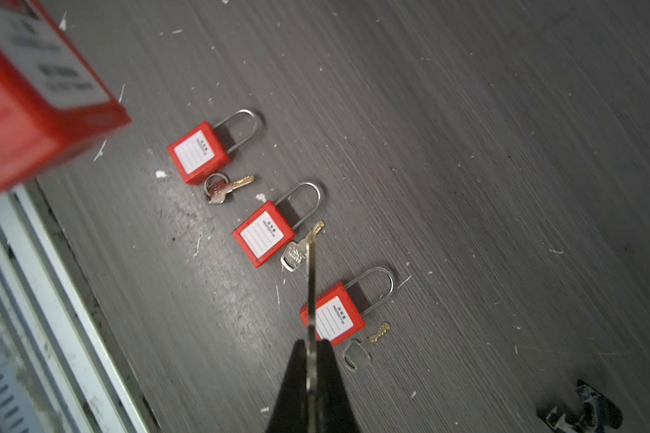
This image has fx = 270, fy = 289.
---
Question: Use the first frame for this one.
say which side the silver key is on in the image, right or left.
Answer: Left.

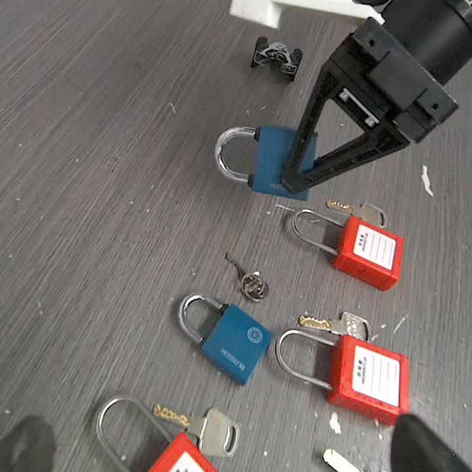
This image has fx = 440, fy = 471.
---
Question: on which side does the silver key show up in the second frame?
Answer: Right.

